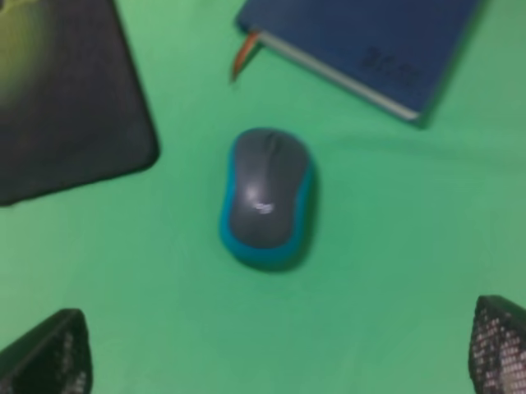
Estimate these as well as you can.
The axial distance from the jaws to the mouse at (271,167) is 21.4 cm.
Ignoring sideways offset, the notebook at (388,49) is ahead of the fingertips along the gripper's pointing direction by 29.7 cm.
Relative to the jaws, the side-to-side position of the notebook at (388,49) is 10.1 cm right.
